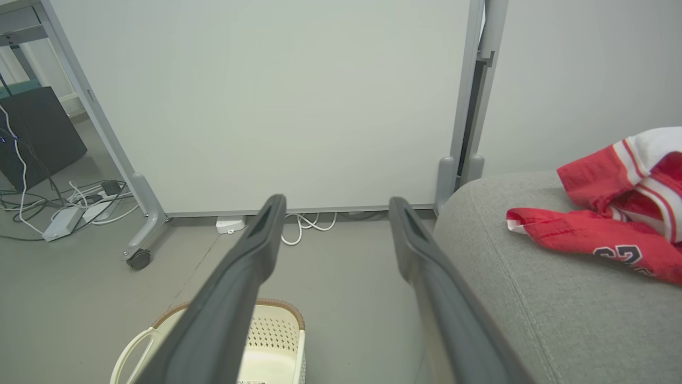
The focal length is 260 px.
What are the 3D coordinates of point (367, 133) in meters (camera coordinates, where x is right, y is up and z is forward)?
(0.069, 0.157, 0.705)

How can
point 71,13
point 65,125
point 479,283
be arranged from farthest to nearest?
point 65,125, point 71,13, point 479,283

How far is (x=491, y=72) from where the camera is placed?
600 millimetres

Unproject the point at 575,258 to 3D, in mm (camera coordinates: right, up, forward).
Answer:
(249, -70, 269)

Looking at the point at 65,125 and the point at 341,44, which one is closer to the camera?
the point at 341,44

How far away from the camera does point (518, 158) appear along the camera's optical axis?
723mm

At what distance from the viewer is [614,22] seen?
51.4 cm

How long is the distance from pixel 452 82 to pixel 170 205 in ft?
3.118

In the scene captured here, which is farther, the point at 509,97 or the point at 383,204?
the point at 383,204

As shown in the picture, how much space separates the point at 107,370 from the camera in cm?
55.2

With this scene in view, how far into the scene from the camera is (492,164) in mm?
742

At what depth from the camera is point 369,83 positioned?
632mm

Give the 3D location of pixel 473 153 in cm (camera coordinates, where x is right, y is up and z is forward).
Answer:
(36.9, 10.7, 72.4)

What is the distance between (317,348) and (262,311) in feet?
0.533

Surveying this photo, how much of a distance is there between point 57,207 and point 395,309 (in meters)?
1.516

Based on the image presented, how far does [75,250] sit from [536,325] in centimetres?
132.4

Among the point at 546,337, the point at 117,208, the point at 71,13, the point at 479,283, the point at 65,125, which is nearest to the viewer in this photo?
the point at 546,337

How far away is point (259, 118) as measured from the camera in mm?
697

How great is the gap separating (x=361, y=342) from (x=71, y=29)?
1018 millimetres

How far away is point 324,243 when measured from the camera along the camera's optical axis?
32.84 inches

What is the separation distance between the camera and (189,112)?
69.8 cm

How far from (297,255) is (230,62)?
555mm

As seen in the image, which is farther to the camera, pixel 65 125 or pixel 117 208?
pixel 65 125
